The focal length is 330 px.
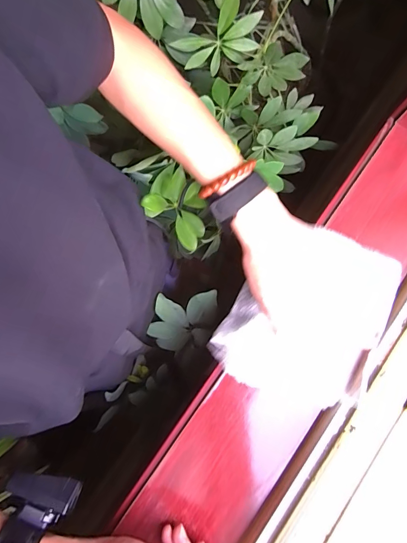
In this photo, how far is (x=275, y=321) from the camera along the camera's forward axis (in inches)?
15.31

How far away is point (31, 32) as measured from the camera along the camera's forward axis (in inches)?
8.16

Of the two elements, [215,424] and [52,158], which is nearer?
[52,158]

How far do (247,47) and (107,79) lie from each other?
0.718ft

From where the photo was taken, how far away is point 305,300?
1.298ft

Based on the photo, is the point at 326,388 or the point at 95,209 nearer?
the point at 95,209

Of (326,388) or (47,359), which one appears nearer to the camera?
(47,359)

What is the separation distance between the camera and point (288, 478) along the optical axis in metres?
0.387

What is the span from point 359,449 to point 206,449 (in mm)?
164

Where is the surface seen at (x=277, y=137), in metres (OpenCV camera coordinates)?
(0.106, -0.192, 0.457)

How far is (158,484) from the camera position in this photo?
0.396 metres

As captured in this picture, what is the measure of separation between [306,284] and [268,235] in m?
0.078

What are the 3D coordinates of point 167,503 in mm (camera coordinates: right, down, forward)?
(-38, 245, 394)

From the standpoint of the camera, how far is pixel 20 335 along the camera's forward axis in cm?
25.9

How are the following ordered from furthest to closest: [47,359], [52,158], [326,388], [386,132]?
[386,132] > [326,388] > [47,359] > [52,158]

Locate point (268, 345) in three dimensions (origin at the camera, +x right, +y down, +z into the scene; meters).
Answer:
(0.074, 0.081, 0.389)

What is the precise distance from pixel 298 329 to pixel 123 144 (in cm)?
47.3

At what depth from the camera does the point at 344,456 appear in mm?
380

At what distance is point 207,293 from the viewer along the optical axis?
0.488 m

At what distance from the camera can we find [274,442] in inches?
15.18

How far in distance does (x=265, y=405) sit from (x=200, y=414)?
7.3 cm

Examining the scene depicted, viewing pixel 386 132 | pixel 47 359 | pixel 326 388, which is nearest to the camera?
pixel 47 359

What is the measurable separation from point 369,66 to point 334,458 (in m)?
1.879
